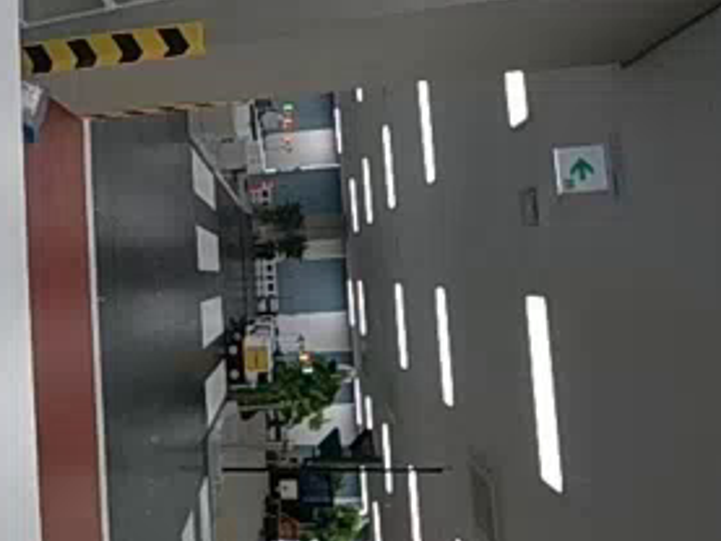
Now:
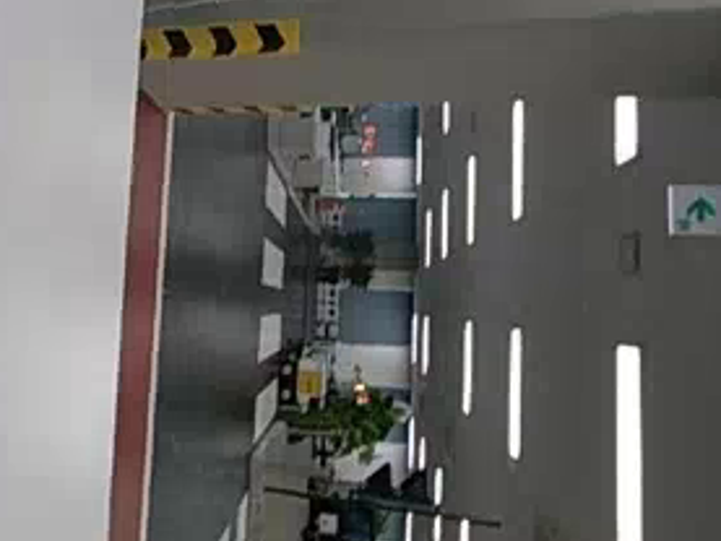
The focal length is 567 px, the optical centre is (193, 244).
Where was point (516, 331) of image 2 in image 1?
[440, 289]
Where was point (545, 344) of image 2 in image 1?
[467, 299]
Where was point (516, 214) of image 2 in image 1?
[430, 177]
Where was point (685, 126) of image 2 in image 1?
[565, 91]
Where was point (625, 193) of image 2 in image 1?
[523, 151]
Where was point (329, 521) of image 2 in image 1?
[289, 486]
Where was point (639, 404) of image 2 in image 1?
[548, 347]
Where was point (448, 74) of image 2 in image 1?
[349, 62]
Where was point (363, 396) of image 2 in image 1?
[307, 365]
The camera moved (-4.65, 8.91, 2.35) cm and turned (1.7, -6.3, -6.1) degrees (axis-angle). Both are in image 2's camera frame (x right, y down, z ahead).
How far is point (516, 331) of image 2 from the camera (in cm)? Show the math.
In image 1: (440, 289)
Lens distortion: small
With the camera's turn undone = (440, 289) rotated by (-1.7, 6.3, 6.1) degrees = (512, 340)
Shift in y = 340 - 331 = 9 px, too small to triangulate
Depth by eye: about 597.1 cm
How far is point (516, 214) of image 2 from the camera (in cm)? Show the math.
In image 1: (430, 177)
Lens distortion: small
With the camera's turn undone = (430, 177) rotated by (-1.7, 6.3, 6.1) degrees = (512, 221)
Shift in y = 221 - 214 = 7 px, too small to triangulate
Depth by eye: about 619.3 cm
